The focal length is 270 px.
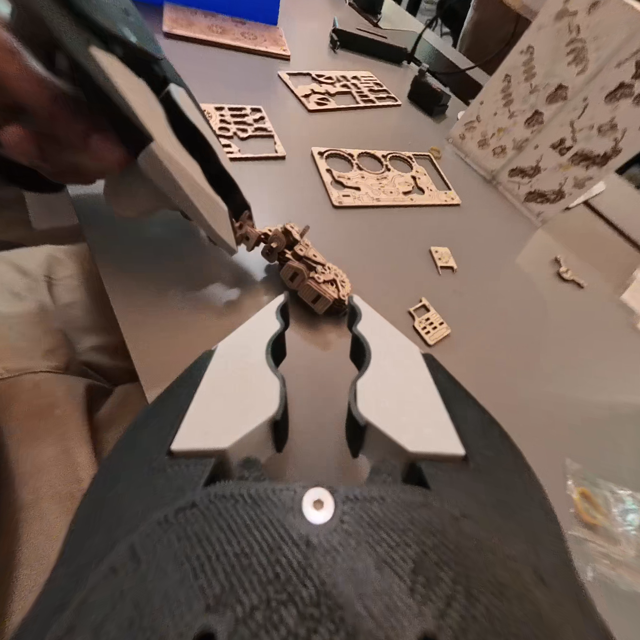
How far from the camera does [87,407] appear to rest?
0.214 meters

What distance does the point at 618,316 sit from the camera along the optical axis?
28.9 centimetres

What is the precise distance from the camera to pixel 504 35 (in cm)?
92.2

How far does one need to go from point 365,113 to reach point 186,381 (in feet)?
1.422

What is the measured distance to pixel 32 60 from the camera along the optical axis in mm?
117

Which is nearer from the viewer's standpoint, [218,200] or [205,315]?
[218,200]

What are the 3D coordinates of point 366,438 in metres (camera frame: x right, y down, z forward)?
(0.012, 0.032, 0.072)

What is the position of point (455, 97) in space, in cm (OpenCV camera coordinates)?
(23.6, -38.7, 46.8)

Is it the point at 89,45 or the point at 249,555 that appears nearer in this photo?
the point at 249,555

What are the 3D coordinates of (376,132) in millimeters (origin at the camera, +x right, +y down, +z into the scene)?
(75, -247, 354)

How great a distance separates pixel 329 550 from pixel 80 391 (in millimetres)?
259

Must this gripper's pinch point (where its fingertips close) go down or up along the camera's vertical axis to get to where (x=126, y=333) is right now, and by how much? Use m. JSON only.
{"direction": "down", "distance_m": 0.023}

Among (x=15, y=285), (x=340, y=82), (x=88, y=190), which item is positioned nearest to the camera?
(x=88, y=190)

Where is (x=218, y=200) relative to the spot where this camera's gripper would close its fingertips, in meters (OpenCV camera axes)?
(-0.058, -0.054, 0.000)

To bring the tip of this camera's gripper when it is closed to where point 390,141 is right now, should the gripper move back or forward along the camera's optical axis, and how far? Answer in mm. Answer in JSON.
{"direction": "forward", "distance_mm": 200}

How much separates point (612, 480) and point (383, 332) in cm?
24.5

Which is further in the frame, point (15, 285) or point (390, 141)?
point (390, 141)

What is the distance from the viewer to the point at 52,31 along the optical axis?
10.2cm

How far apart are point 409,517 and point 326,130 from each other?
1.277 ft

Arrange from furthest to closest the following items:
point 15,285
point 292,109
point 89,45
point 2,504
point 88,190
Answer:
point 292,109 → point 15,285 → point 88,190 → point 2,504 → point 89,45

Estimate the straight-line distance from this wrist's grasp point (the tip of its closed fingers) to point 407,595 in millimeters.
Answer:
126

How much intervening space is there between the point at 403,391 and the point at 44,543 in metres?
0.246

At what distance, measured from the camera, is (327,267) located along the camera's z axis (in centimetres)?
20.0

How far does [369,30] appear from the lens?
463mm

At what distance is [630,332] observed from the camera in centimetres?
28.3

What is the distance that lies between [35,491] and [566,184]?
1.838ft

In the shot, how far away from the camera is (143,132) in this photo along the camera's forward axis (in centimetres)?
12.3
